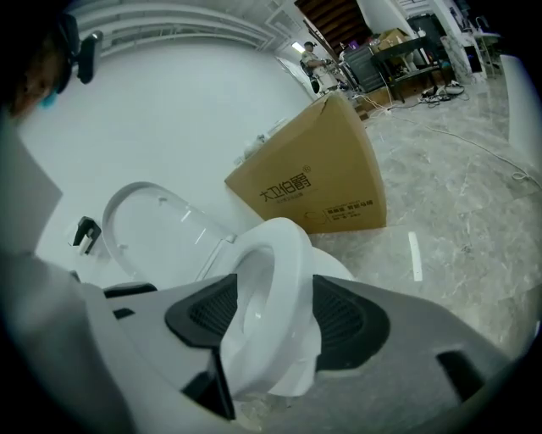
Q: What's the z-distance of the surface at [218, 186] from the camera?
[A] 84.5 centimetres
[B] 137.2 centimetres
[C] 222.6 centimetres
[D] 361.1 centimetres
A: A
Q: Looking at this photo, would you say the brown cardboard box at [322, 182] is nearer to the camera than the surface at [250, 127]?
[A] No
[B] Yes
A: B
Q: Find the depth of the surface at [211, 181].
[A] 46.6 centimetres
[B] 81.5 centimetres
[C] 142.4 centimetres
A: B
